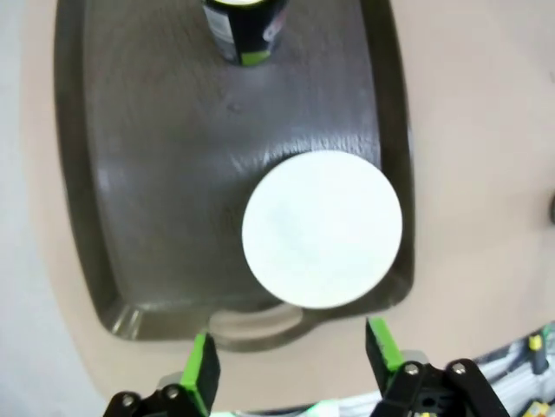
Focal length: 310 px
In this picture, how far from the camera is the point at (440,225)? 278 mm, roughly.
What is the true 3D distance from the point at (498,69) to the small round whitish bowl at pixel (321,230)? It's about 265 mm.
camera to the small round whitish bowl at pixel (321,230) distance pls The depth is 213 mm.
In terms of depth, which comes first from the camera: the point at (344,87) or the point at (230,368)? Should be the point at (344,87).
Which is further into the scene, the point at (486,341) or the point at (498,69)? I think the point at (486,341).
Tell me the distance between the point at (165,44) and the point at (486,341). I'd say 483 mm.
